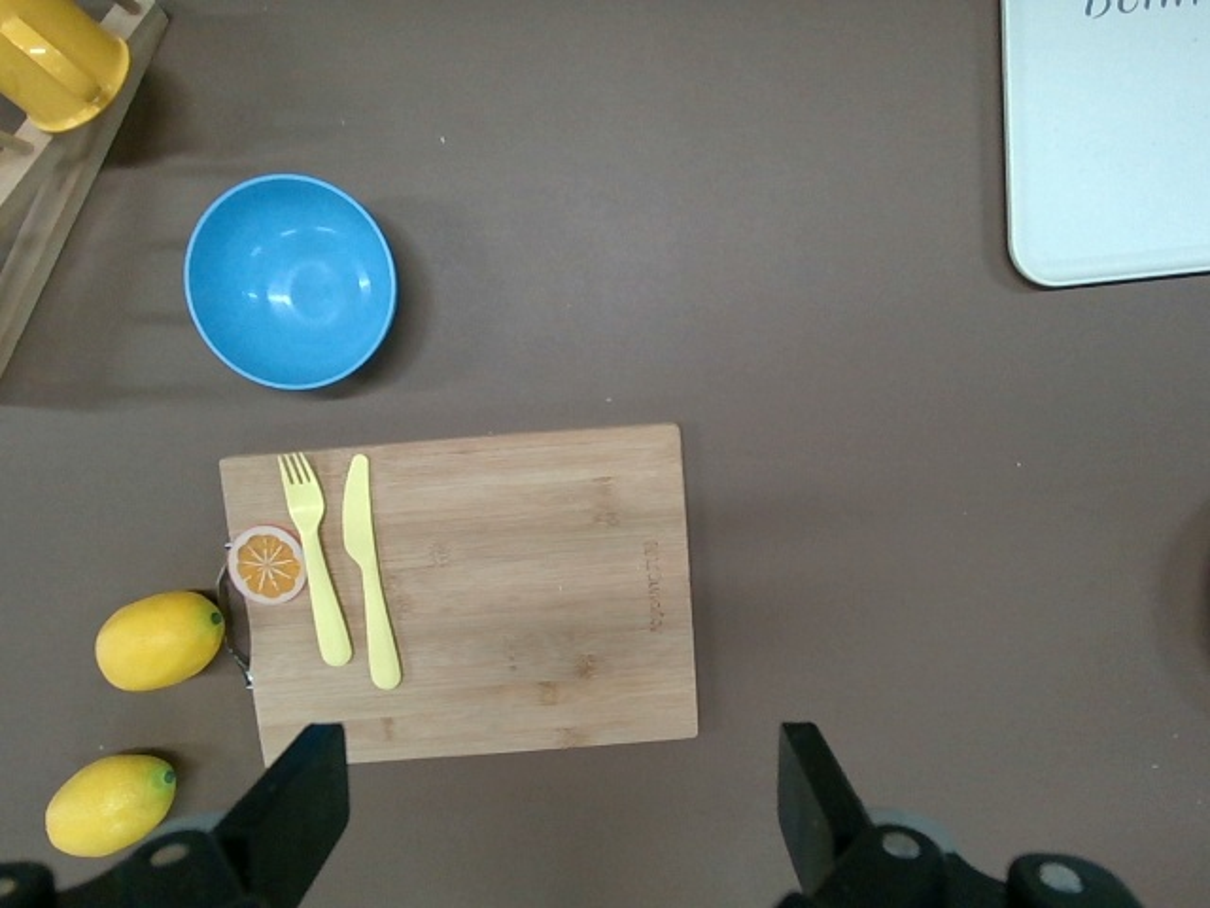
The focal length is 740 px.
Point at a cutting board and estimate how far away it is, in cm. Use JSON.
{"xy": [535, 549], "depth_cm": 53.0}
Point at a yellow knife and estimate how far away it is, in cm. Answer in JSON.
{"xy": [360, 519], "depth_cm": 52.4}
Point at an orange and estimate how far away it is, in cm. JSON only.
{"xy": [267, 568], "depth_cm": 52.7}
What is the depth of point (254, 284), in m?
0.49
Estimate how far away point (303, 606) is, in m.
0.53
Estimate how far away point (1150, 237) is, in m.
0.52
